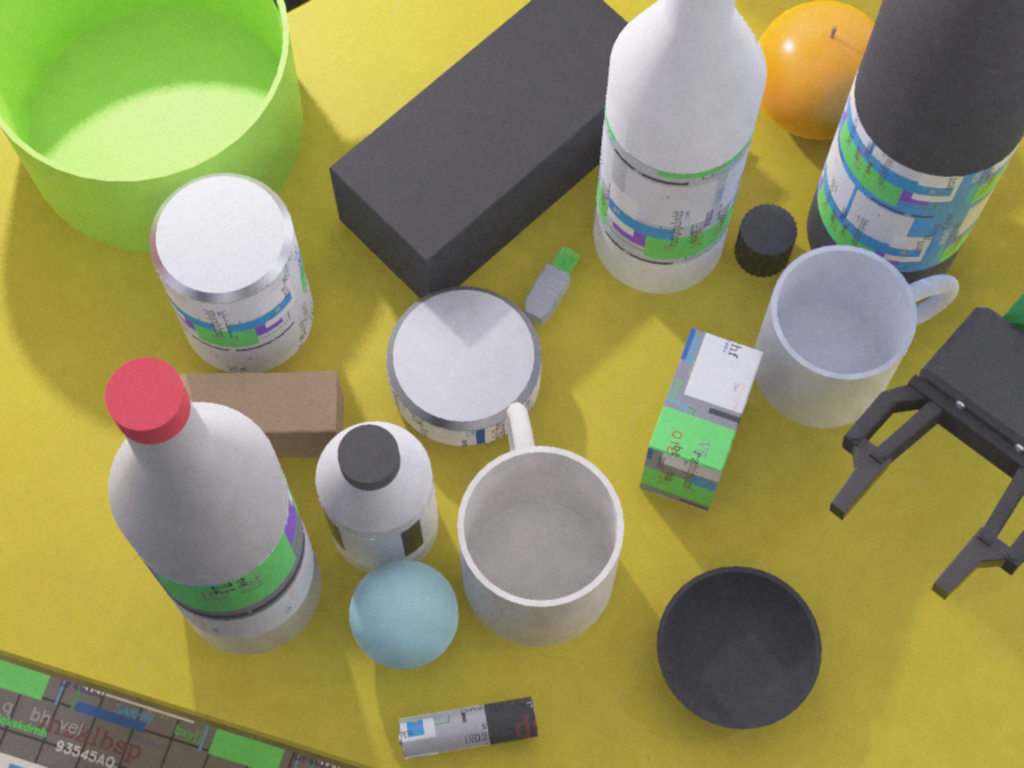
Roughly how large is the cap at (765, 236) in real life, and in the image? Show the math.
Physical size ≈ 4.2 cm
Edge pixels: (753, 275), (776, 206)
Size in pixels = sqrt((776 - 753)^2 + (275 - 206)^2) = 73 px
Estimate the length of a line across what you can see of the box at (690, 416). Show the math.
Physical size ≈ 3.9 cm
Edge pixels: (663, 407), (735, 432)
Size in pixels = sqrt((735 - 663)^2 + (432 - 407)^2) = 76 px
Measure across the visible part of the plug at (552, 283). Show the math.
Physical size ≈ 4.8 cm
Edge pixels: (531, 320), (571, 250)
Size in pixels = sqrt((571 - 531)^2 + (320 - 250)^2) = 81 px
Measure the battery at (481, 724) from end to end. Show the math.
Physical size ≈ 7.1 cm
Edge pixels: (399, 739), (535, 716)
Size in pixels = sqrt((535 - 399)^2 + (739 - 716)^2) = 138 px
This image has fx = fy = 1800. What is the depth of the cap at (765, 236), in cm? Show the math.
Depth = focal length * physical size / size in pixels = 1800 * 4.2 / 73 = 103.6 cm
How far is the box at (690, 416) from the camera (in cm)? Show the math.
Depth = focal length * physical size / size in pixels = 1800 * 3.9 / 76 = 92.4 cm
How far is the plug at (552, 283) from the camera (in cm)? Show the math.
Depth = focal length * physical size / size in pixels = 1800 * 4.8 / 81 = 106.7 cm
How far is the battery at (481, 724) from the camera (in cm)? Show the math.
Depth = focal length * physical size / size in pixels = 1800 * 7.1 / 138 = 92.6 cm
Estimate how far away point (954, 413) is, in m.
0.857
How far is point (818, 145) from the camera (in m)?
1.065
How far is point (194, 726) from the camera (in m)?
1.589
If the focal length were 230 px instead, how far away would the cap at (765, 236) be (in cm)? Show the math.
Depth = focal length * physical size / size in pixels = 230 * 4.2 / 73 = 13.2 cm
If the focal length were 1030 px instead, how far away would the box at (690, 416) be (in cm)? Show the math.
Depth = focal length * physical size / size in pixels = 1030 * 3.9 / 76 = 52.9 cm
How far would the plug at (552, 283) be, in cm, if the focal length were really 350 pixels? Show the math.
Depth = focal length * physical size / size in pixels = 350 * 4.8 / 81 = 20.7 cm
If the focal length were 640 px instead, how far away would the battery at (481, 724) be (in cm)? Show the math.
Depth = focal length * physical size / size in pixels = 640 * 7.1 / 138 = 32.9 cm
